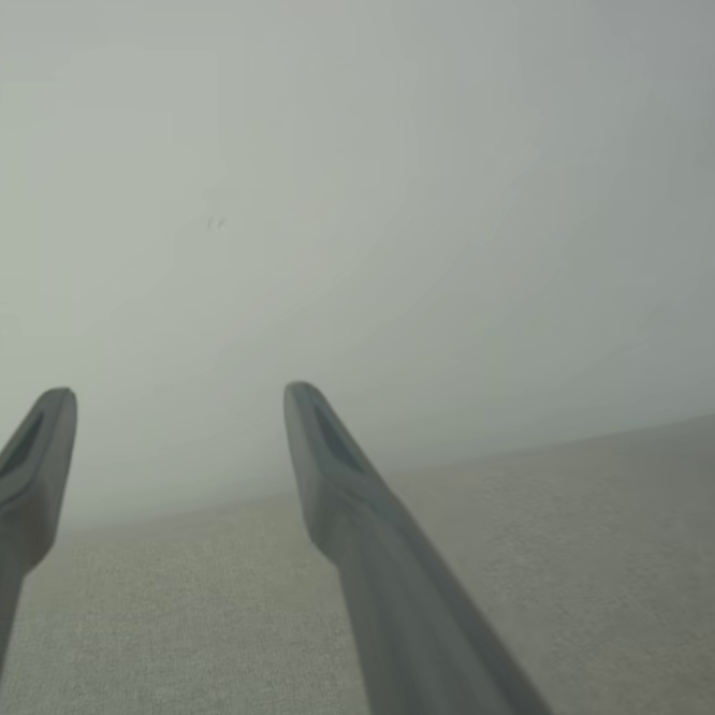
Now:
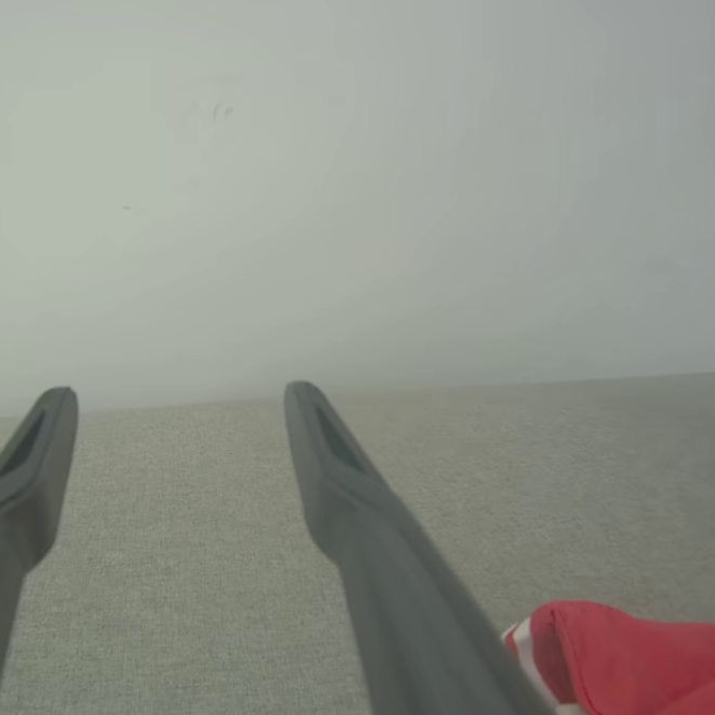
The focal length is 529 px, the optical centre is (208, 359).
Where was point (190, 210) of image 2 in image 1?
[196, 316]
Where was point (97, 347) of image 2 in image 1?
[120, 454]
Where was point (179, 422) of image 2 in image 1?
[211, 530]
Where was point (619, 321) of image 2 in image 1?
[631, 366]
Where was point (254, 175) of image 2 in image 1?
[253, 276]
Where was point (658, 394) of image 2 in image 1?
[683, 445]
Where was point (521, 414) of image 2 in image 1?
[549, 485]
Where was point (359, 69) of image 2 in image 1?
[337, 171]
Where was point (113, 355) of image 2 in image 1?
[136, 461]
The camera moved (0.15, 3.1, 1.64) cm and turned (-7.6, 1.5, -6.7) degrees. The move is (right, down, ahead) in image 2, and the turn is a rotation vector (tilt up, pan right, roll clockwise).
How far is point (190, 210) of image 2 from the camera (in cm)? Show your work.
Match in image 1: (196, 316)
Lens distortion: small
Corrected for the turn = (196, 316) rotated by (7.6, -1.5, 6.7) degrees = (191, 242)
Disparity in y = 242 − 210 = 32 px
Pixels from centre = 242 − 359 = -117 px
Depth = (focal length × move down − pixels from centre × move ahead) ÷ disparity = (529 × 3.1 − (-117) × 1.64) ÷ 32 = (1639.9 − (-191.88)) ÷ 32 = 1831.78 ÷ 32 = 57.2 cm
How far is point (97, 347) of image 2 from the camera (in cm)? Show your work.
Match in image 1: (120, 454)
Lens distortion: small
Corrected for the turn = (120, 454) rotated by (7.6, -1.5, 6.7) degrees = (101, 372)
Disparity in y = 372 − 347 = 25 px
Pixels from centre = 372 − 359 = 13 px
Depth = (focal length × move down − pixels from centre × move ahead) ÷ disparity = (529 × 3.1 − 13 × 1.64) ÷ 25 = (1639.9 − 21.32) ÷ 25 = 1618.58 ÷ 25 = 64.7 cm
